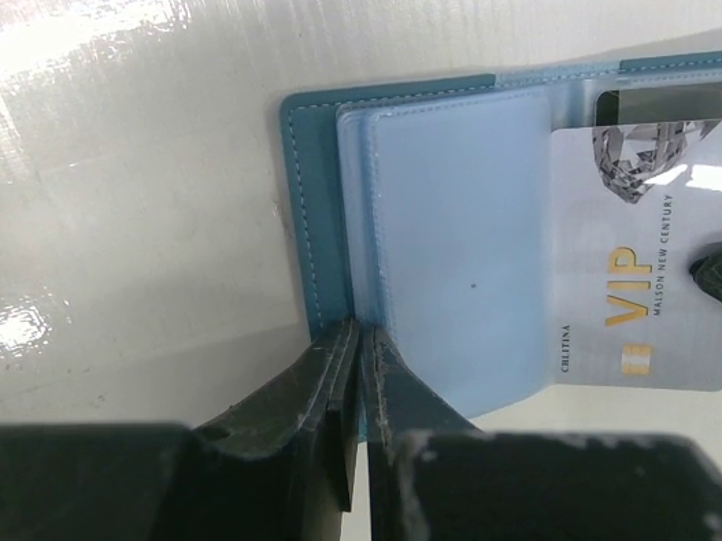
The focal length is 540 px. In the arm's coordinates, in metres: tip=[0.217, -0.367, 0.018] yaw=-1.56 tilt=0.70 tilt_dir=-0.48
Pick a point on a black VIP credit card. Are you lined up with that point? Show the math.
Black VIP credit card: pixel (719, 100)
Where the gripper would land if lowered vertically: (354, 321)
Error right in the picture ≈ 0.104 m
Error up in the picture ≈ 0.061 m
Picture right, in the arm's axes = (cos(yaw), sin(yaw)) = (cos(-1.56), sin(-1.56)) = (0.011, -1.000)
Picture up, in the arm's axes = (-sin(yaw), cos(yaw)) = (1.000, 0.011)
Move = error right × picture right + error up × picture up = 0.104 × (0.011, -1.000) + 0.061 × (1.000, 0.011) = (0.062, -0.103) m
New position = tip + move = (0.217, -0.367) + (0.062, -0.103) = (0.279, -0.470) m
Distance to move = √(0.062² + (-0.103)²) = 0.120 m
Lined up (within 0.02 m)? 0.120 ≥ 0.02, so no
